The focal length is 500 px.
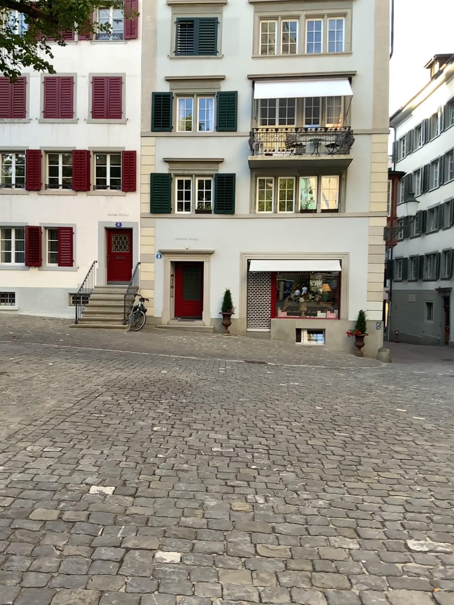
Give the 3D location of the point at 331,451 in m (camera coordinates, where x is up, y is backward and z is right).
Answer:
(-1.34, -4.35, 0.91)

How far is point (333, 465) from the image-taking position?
3979 millimetres

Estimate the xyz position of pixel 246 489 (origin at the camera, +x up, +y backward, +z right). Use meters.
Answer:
(-1.29, -3.36, 0.13)

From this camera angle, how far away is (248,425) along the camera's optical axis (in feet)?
16.3

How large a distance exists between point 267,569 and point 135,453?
5.85ft

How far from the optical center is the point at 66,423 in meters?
4.50

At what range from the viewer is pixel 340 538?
275cm

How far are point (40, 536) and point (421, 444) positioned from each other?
352 centimetres

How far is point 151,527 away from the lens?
108 inches

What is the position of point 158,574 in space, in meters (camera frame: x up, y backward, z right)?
(-1.27, -2.29, -0.31)

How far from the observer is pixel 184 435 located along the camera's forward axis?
450 centimetres

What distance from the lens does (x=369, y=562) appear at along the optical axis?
2527 mm

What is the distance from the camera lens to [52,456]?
3721 millimetres

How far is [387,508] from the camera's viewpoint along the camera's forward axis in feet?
10.5
